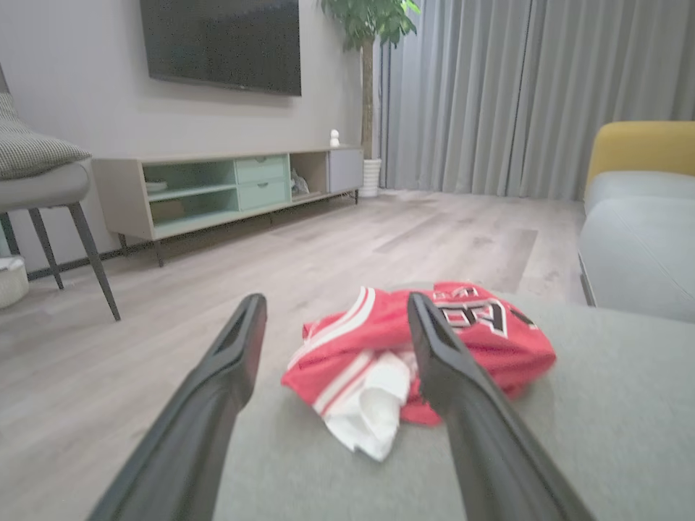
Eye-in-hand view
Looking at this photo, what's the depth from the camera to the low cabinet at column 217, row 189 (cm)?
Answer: 190.1 cm
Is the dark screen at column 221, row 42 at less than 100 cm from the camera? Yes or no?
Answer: no
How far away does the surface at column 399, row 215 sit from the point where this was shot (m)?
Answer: 2.737 m
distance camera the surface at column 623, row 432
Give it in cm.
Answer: 24.7 cm
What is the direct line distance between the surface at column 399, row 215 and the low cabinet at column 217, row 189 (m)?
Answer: 1.382 m
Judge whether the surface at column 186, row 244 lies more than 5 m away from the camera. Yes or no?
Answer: no
